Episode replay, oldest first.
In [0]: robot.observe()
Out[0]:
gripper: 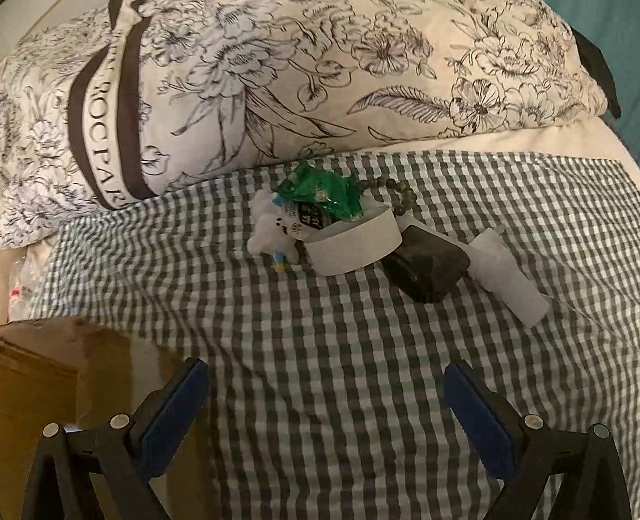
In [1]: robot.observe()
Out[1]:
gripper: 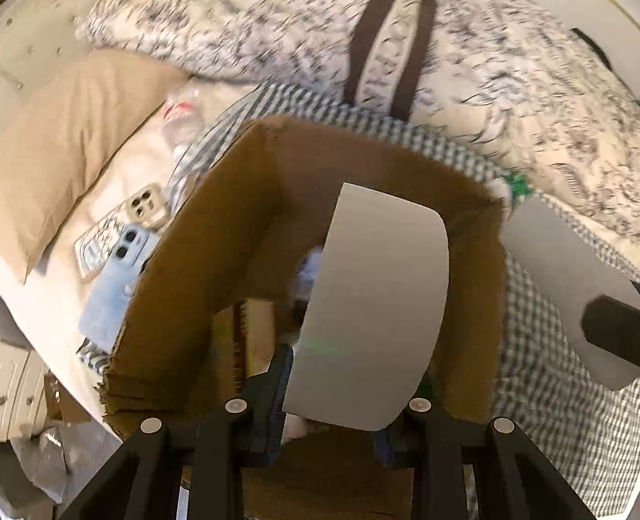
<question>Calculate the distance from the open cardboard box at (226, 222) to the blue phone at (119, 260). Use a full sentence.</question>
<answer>The straight-line distance between the open cardboard box at (226, 222) and the blue phone at (119, 260) is 19.1 cm.</answer>
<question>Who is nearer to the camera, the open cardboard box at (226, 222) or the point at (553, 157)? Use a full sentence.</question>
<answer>Looking at the open cardboard box at (226, 222) and the point at (553, 157), what sits nearer the lens is the open cardboard box at (226, 222).</answer>
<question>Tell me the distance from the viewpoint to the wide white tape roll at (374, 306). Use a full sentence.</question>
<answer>Measured from the camera, the wide white tape roll at (374, 306) is 5.9 cm away.</answer>
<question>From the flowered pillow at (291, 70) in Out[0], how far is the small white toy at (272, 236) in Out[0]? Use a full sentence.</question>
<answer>The straight-line distance between the flowered pillow at (291, 70) in Out[0] and the small white toy at (272, 236) in Out[0] is 19.6 cm.</answer>
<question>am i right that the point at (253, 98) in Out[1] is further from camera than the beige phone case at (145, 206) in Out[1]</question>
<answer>yes</answer>
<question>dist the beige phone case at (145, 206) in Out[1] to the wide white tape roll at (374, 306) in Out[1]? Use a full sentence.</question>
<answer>A string stretched from the beige phone case at (145, 206) in Out[1] to the wide white tape roll at (374, 306) in Out[1] would measure 39.3 cm.</answer>
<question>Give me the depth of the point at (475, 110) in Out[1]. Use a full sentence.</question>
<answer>The camera is separated from the point at (475, 110) in Out[1] by 35.3 cm.</answer>
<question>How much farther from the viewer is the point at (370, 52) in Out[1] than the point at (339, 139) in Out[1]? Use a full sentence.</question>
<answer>The distance from the camera to the point at (370, 52) in Out[1] exceeds that to the point at (339, 139) in Out[1] by 12.9 cm.</answer>
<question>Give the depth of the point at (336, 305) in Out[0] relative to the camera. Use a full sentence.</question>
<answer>The distance between the lens and the point at (336, 305) in Out[0] is 25.1 cm.</answer>
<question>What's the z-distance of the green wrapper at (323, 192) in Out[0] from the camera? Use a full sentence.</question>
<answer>From the look of it, the green wrapper at (323, 192) in Out[0] is 27.0 cm from the camera.</answer>
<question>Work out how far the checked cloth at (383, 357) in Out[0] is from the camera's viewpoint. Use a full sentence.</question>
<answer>The checked cloth at (383, 357) in Out[0] is at a depth of 22.3 cm.</answer>
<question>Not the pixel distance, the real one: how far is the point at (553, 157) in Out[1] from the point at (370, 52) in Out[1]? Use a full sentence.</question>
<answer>The 3D distance between the point at (553, 157) in Out[1] and the point at (370, 52) in Out[1] comes to 34.8 cm.</answer>
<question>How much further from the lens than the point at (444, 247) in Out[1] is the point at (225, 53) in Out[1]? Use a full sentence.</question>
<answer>The depth offset of the point at (225, 53) in Out[1] relative to the point at (444, 247) in Out[1] is 31.9 cm.</answer>
